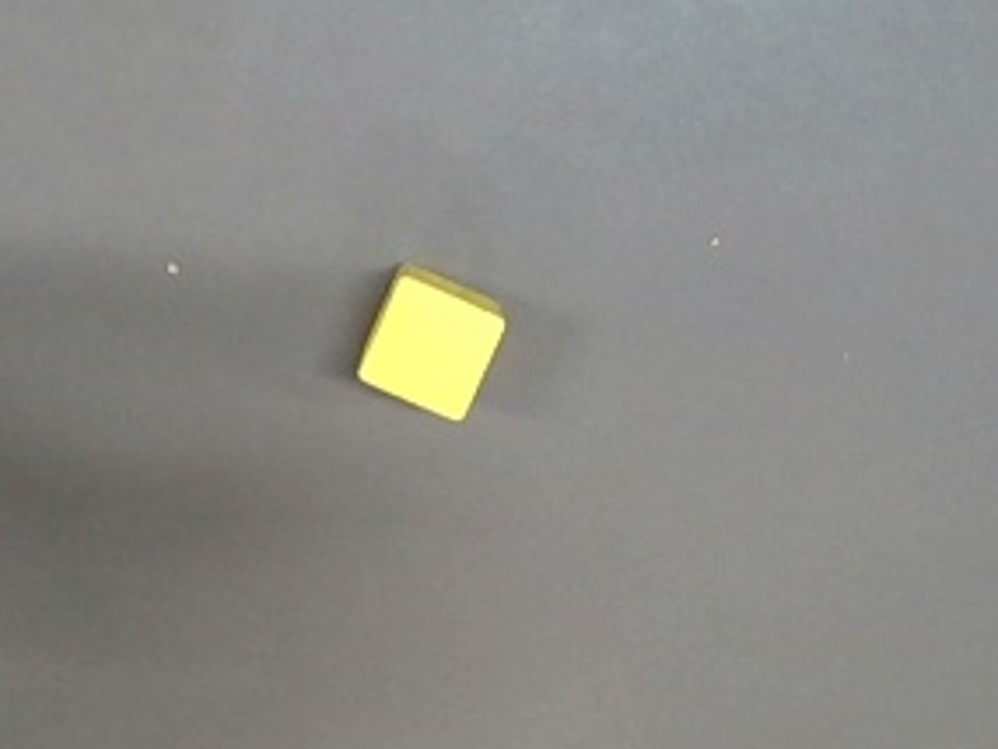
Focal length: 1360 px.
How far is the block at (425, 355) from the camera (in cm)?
57.3
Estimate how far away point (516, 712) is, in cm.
65.5
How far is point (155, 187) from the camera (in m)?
0.61
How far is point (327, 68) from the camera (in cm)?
59.9
